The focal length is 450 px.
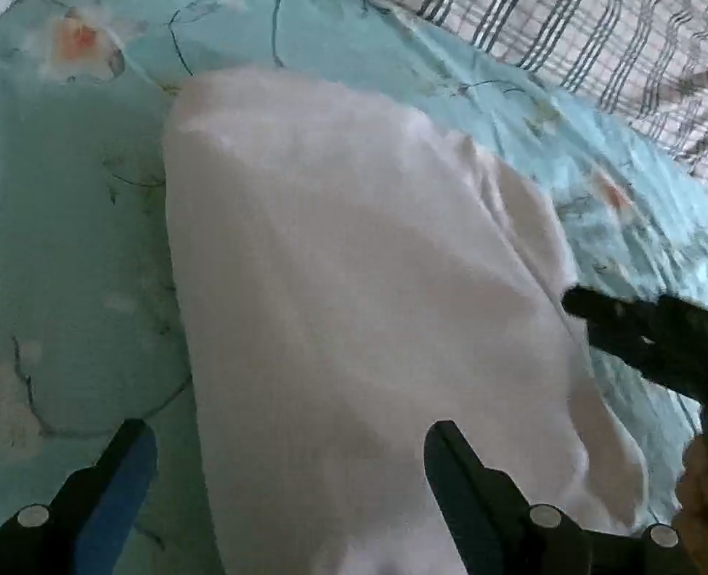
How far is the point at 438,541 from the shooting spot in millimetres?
118

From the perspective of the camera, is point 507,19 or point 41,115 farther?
point 507,19

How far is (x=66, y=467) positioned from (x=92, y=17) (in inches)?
13.91

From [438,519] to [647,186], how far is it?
628mm

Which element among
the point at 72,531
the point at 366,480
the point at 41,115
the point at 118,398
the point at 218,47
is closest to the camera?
the point at 72,531

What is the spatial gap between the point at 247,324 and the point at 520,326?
0.156 m

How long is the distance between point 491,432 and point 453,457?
99 millimetres

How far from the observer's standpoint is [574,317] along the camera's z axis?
9.74 inches

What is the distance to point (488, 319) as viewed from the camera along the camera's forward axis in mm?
220

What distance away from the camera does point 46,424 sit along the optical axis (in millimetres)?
141

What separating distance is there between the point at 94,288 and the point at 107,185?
0.224ft

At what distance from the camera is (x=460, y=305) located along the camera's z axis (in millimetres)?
212

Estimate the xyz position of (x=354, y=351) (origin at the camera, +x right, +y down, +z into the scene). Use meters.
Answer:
(0.000, 0.021, 0.150)

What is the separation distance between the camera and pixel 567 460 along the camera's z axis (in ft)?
0.667

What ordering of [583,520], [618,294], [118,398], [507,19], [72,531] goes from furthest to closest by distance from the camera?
[507,19], [618,294], [583,520], [118,398], [72,531]

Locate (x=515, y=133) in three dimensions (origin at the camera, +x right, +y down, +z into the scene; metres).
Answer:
(0.185, -0.172, 0.461)

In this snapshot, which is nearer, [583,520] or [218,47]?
[583,520]

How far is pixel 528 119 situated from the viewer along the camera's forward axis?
485 millimetres

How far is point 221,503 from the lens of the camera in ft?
0.407

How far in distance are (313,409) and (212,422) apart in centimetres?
3.4

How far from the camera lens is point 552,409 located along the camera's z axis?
0.215 metres

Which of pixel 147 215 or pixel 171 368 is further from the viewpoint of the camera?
pixel 147 215

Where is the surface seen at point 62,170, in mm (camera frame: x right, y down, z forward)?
(-160, -68, 208)
